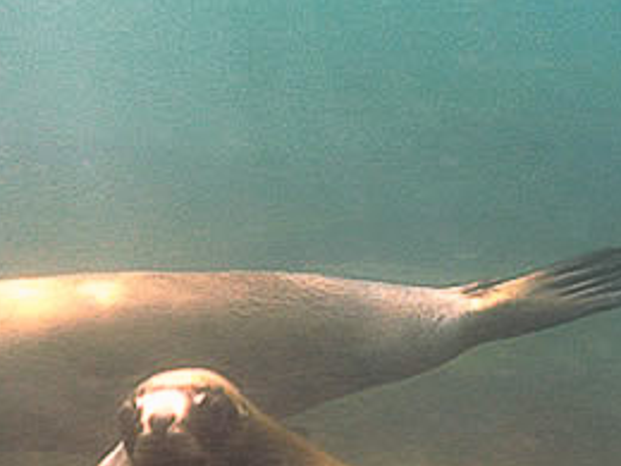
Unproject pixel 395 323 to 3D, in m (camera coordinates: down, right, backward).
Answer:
(0.23, 0.21, -2.32)

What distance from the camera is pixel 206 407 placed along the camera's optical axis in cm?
117

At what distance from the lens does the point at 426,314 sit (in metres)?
2.39

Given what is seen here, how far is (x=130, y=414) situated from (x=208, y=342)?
2.77ft

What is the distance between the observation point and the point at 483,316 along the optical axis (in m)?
2.45

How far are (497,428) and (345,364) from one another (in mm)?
652

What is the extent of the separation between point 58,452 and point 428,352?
0.96 metres

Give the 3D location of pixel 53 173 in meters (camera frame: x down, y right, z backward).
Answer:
(-0.44, -1.97, -7.06)

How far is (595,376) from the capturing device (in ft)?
10.8

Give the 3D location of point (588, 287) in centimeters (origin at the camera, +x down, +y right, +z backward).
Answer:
(16, 78, -262)

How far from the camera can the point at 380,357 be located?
2.25 meters

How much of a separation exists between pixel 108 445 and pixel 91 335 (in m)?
0.25

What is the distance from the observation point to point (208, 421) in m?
1.16

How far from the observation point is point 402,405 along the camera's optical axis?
8.66 ft

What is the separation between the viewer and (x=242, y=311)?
6.94ft

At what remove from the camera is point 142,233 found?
4995 millimetres
